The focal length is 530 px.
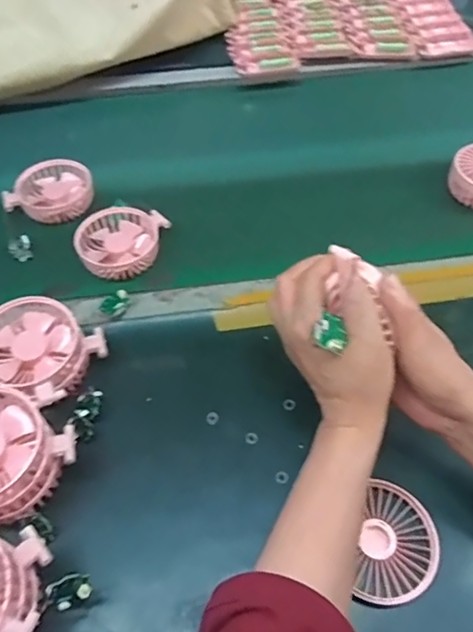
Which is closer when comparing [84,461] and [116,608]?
[116,608]

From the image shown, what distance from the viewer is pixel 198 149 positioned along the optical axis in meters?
0.739

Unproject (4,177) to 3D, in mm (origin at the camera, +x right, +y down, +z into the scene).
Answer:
(-308, -183, 690)

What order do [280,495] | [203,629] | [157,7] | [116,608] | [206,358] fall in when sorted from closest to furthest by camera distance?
[203,629] → [116,608] → [280,495] → [206,358] → [157,7]

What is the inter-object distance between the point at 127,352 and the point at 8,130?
0.451 metres

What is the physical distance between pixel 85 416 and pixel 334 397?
222mm

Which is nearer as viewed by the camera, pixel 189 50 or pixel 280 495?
pixel 280 495

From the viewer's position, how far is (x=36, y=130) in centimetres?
74.7

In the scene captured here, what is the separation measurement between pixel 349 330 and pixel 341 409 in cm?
5.6

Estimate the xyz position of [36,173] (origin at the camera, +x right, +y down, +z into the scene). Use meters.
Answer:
(-0.252, -0.178, 0.654)

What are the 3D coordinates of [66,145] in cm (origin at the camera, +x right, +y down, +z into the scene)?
(-23.6, -23.6, 72.3)

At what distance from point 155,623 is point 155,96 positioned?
2.301 ft

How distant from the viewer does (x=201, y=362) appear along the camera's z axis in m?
0.508

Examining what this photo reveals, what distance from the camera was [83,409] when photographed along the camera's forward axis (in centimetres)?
46.4

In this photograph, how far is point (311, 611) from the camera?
12.56 inches

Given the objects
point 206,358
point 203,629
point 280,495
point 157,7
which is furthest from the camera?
point 157,7

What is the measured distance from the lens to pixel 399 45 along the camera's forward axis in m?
0.827

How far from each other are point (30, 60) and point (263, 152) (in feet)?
1.273

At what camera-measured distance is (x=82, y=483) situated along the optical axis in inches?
17.46

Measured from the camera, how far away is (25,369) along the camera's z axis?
1.560ft

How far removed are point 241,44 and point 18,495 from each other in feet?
2.451

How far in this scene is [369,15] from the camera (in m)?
0.890

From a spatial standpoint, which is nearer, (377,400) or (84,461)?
(377,400)
